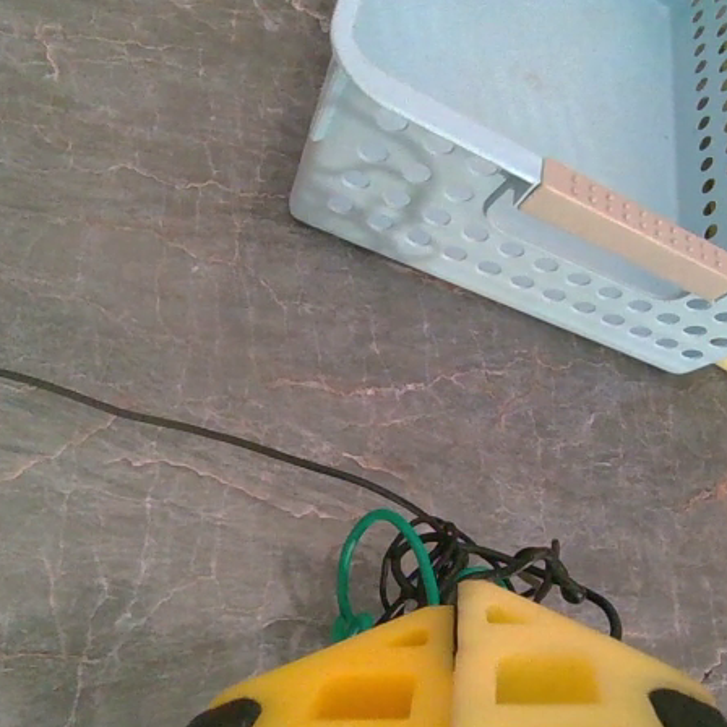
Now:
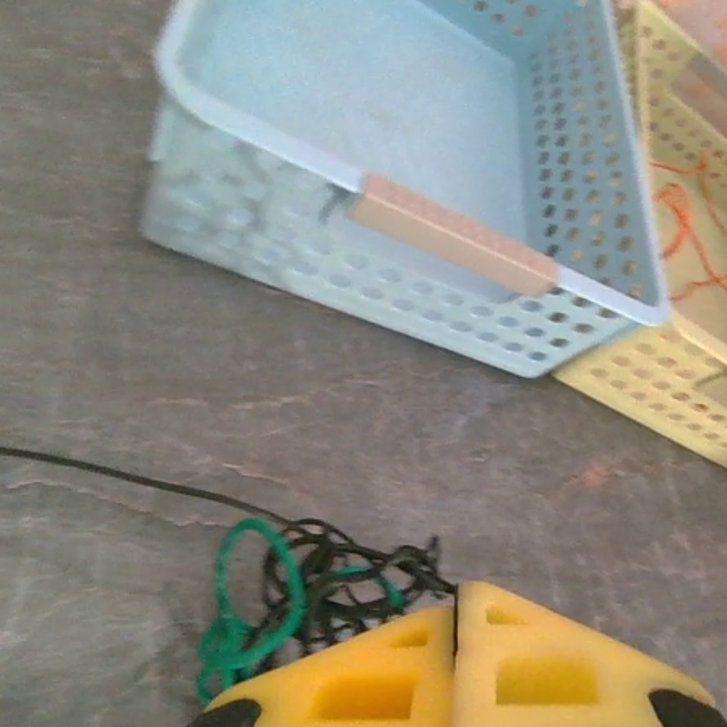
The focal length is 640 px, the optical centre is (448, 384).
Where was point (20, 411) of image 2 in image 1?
[147, 386]
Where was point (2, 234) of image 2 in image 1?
[138, 197]
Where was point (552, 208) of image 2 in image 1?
[713, 183]
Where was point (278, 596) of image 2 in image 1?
[389, 599]
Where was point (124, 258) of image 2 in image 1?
[254, 227]
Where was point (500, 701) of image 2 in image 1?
on the gripper
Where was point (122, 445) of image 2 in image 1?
[243, 427]
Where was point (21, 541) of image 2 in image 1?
[143, 521]
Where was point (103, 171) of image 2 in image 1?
[238, 131]
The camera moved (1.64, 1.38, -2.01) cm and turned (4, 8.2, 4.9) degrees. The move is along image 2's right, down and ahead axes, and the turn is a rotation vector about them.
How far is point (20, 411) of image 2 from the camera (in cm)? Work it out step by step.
Match in image 1: (147, 386)
Lens distortion: small
With the camera's turn undone = (147, 386) rotated by (-4, -8.2, -4.9) degrees = (28, 465)
Shift in y = 465 - 411 = 54 px
Pixels from centre = 465 - 384 = 81 px
Depth = (focal length * move down - pixels from centre * move ahead) / shift = (640 * 1.38 - 81 * (-2.01)) / 54 = (883.2 - (-162.81)) / 54 = 1046.01 / 54 = 19.4 cm
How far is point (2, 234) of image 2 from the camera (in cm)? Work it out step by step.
Match in image 1: (138, 197)
Lens distortion: small
With the camera's turn undone = (138, 197) rotated by (-4, -8.2, -4.9) degrees = (8, 264)
Shift in y = 264 - 234 = 30 px
Pixels from centre = 264 - 384 = -120 px
Depth = (focal length * move down - pixels from centre * move ahead) / shift = (640 * 1.38 - (-120) * (-2.01)) / 30 = (883.2 - 241.2) / 30 = 642 / 30 = 21.4 cm
